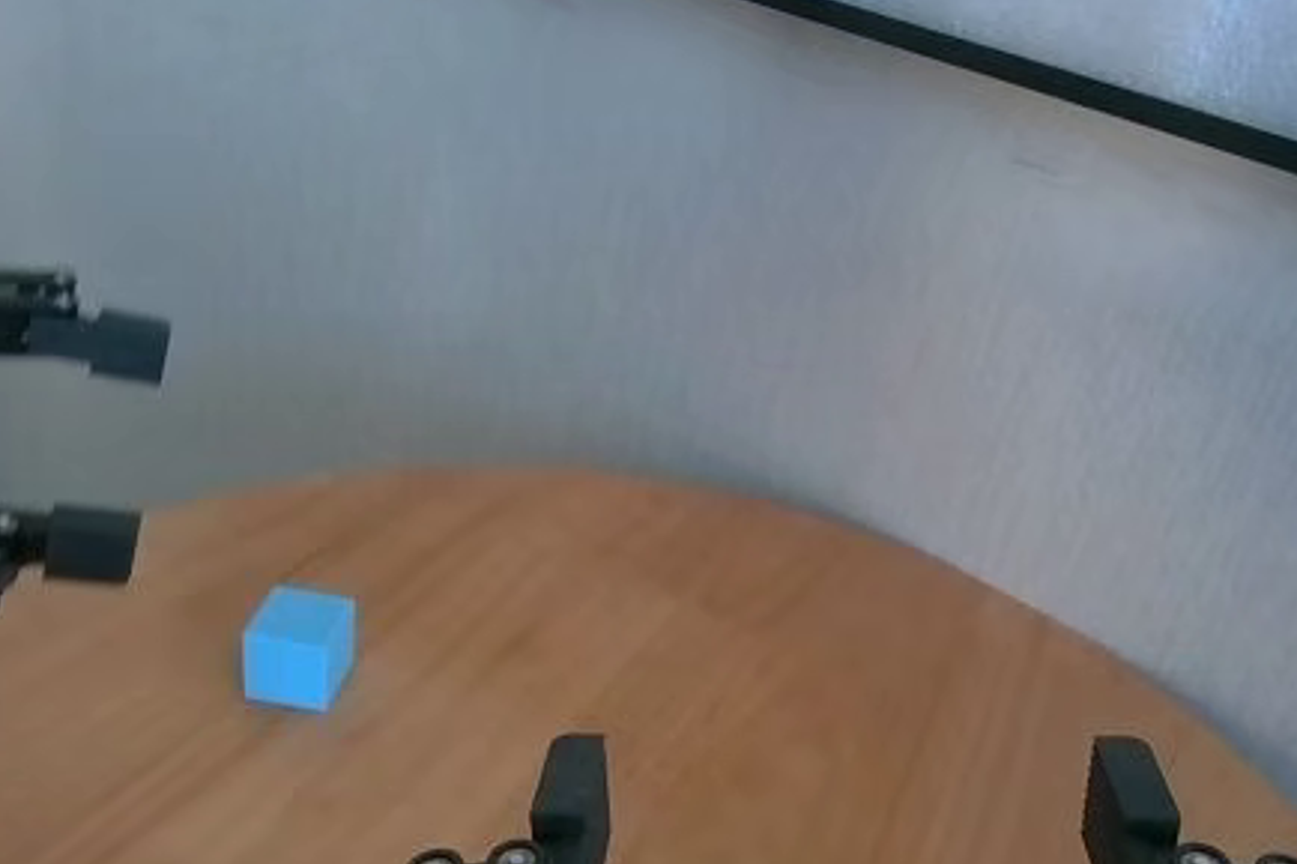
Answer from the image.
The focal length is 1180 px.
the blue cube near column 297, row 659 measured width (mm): 37
